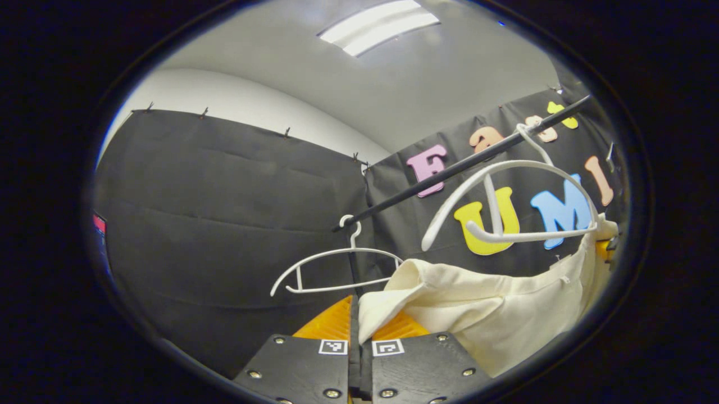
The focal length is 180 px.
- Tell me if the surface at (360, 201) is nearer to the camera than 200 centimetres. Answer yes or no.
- Yes
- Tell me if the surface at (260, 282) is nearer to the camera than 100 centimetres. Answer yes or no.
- Yes
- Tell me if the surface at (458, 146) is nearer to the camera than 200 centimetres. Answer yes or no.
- Yes
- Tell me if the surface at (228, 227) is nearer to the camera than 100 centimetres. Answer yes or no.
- Yes
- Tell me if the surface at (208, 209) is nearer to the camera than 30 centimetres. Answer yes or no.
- No
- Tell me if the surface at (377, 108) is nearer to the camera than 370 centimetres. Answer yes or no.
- Yes
